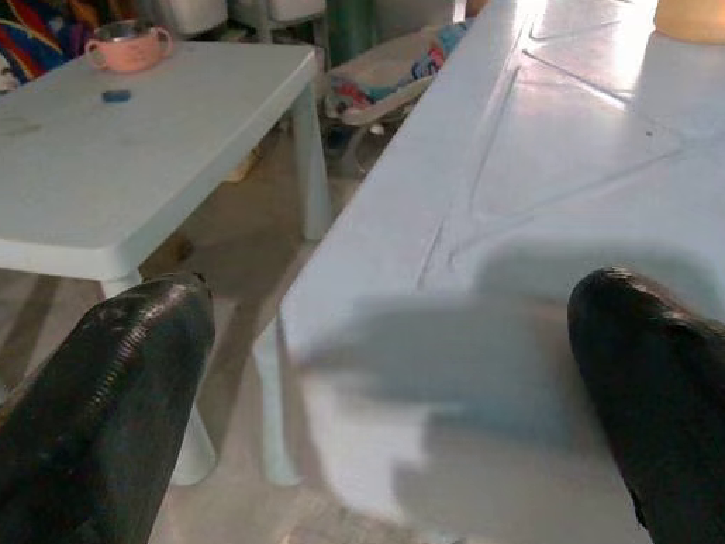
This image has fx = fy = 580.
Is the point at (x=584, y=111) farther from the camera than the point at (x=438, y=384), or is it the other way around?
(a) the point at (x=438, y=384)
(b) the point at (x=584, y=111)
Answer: b
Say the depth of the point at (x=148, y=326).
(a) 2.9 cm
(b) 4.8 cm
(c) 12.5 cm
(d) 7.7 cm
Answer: d
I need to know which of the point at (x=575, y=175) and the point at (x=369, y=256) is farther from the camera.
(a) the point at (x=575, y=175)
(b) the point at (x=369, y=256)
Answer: a
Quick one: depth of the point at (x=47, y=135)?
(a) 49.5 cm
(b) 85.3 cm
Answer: b
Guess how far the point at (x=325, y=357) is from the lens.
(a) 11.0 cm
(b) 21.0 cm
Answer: a
